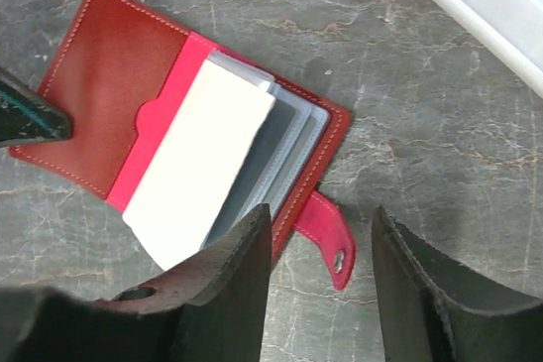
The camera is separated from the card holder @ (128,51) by 22.9 cm.
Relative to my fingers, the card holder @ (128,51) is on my left.
